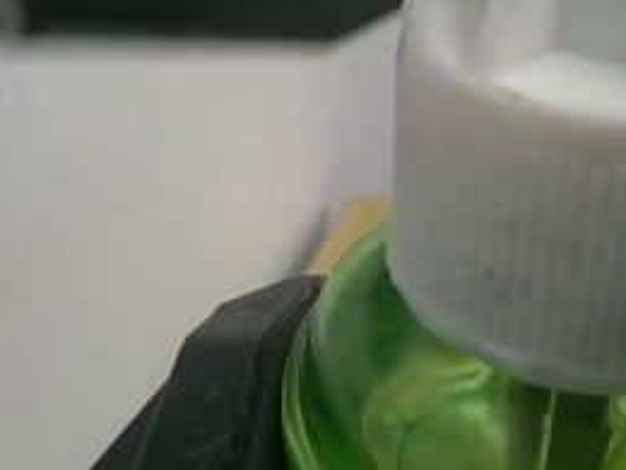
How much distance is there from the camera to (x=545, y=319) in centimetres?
5.4

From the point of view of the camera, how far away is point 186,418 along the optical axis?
6.8cm

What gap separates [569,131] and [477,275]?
0.42 inches

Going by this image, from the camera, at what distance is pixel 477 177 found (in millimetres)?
53

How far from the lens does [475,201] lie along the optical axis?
53mm

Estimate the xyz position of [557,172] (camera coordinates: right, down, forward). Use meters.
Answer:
(0.013, -0.003, 0.050)

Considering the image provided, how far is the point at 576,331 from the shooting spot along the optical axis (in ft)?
0.18

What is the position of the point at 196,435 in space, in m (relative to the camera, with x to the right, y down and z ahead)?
(-0.008, 0.013, 0.066)

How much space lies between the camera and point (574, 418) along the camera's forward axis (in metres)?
0.06

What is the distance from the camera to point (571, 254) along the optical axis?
0.05m

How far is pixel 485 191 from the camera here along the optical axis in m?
0.05

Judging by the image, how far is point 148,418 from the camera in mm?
69

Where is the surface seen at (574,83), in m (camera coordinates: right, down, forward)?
(0.014, -0.008, 0.050)
